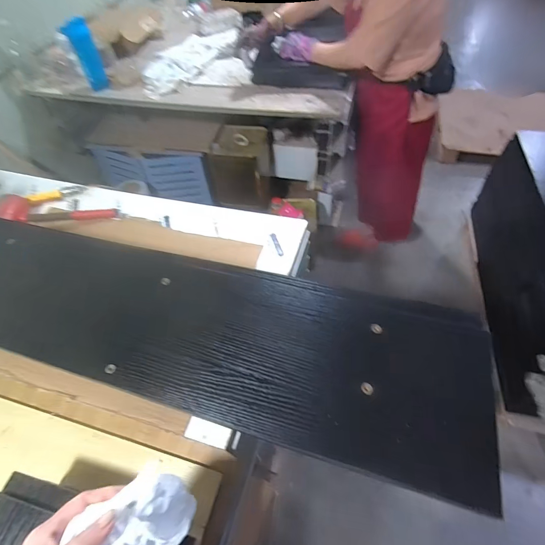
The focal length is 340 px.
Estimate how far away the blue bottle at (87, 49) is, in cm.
122.0
